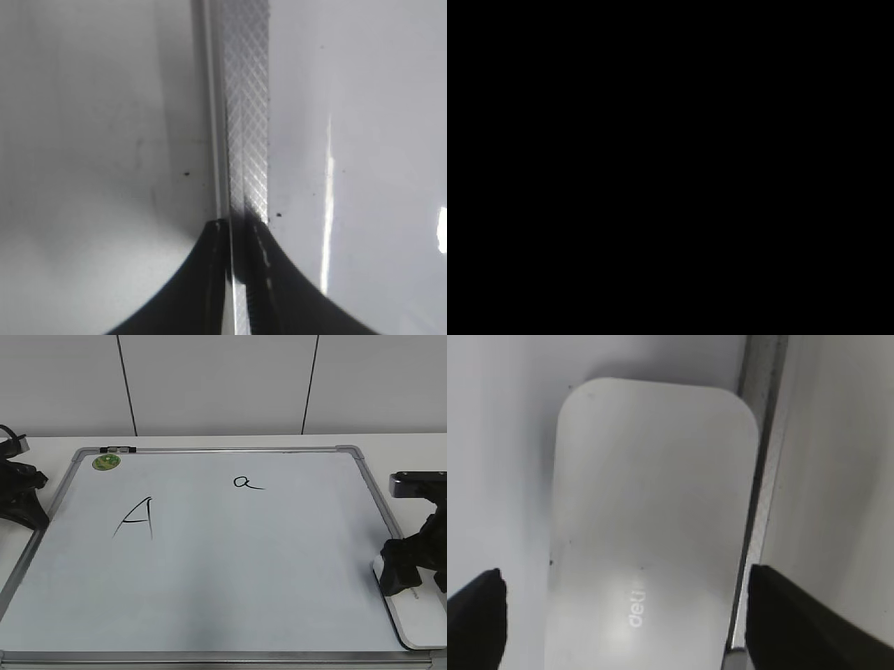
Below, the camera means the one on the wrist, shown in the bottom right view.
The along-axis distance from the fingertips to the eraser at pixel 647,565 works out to 1.8 cm.
